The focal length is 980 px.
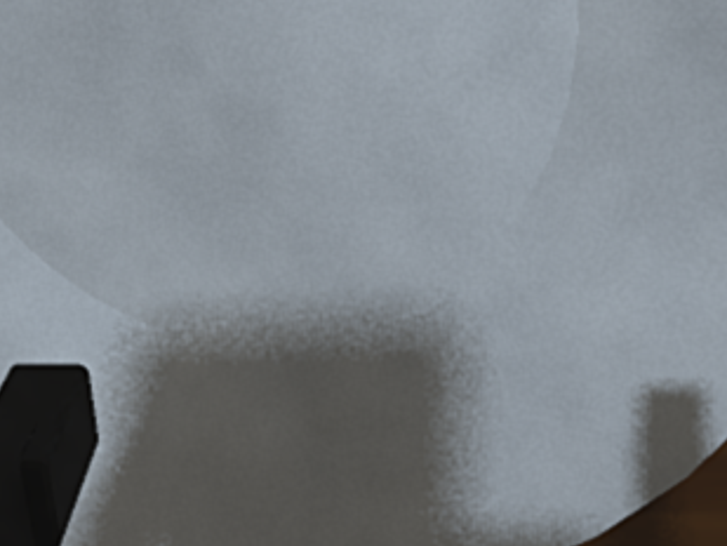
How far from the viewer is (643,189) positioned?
0.514 ft

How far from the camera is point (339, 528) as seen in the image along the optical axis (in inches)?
7.48

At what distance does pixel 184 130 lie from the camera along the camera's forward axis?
179 mm

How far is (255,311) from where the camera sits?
0.624 ft

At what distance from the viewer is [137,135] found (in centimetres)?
18.2
